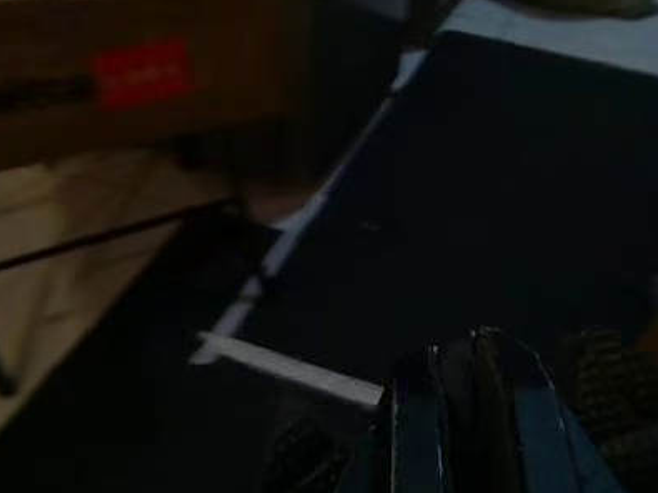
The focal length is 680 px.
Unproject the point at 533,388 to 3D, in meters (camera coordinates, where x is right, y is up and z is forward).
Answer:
(0.025, -0.017, 0.081)

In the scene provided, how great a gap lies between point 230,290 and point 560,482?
1.109 m

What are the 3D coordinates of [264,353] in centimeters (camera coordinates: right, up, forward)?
(-9.6, -16.4, 105.5)

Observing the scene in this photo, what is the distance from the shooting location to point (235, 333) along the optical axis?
108.7 centimetres

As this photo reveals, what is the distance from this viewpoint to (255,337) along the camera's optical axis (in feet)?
3.551

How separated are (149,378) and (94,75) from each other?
47.4 cm

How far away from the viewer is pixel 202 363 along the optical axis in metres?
1.045

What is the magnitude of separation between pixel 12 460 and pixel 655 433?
982 millimetres

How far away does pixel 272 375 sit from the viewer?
3.355ft

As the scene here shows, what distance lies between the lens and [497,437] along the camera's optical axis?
76 mm

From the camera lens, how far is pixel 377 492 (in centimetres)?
7.3

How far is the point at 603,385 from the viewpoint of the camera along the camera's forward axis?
110mm

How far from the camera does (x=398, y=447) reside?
0.077 m

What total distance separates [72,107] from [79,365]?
18.00 inches

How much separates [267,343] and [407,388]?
996 mm

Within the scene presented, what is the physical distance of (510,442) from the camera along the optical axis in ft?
0.240

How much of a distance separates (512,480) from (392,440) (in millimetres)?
15

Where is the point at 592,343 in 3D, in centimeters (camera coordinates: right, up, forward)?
(4.8, -1.8, 12.0)
